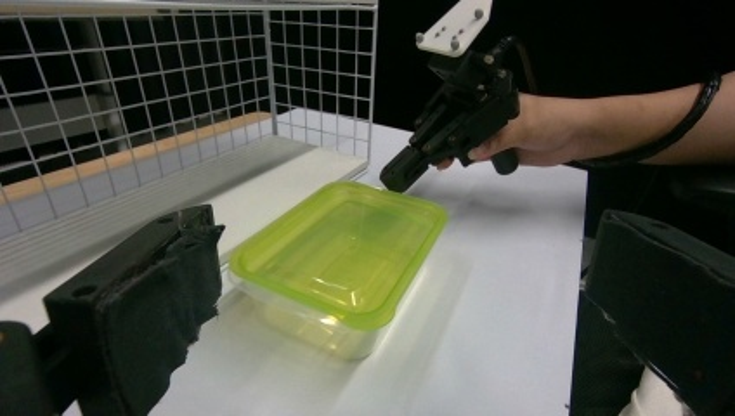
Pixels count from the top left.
Q1. Is the spot at column 151, row 243 nearer to the point the photo was taken from than the spot at column 397, row 378? (yes/no)
A1. Yes

Q2. please estimate depth for the spot at column 13, row 241
Report lengths in inches.
A2. About 11.6 inches

Q3. Please verify whether the lens is less than 6 inches from the spot at column 401, row 231. (yes/no)
A3. No

Q4. Estimate the distance between the camera and the spot at column 695, row 397. Report lengths in inches.
A4. About 2.6 inches

Q5. The spot at column 396, row 241 is how far from the camera? Report lengths in inches.
A5. About 12.5 inches

Q6. Does the spot at column 650, row 260 fall at a range of less than 1.7 inches from the camera? (yes/no)
A6. No

Q7. Could you work out the distance between the spot at column 695, row 397 and the spot at column 401, row 231? Report lengths in inches.
A7. About 9.9 inches

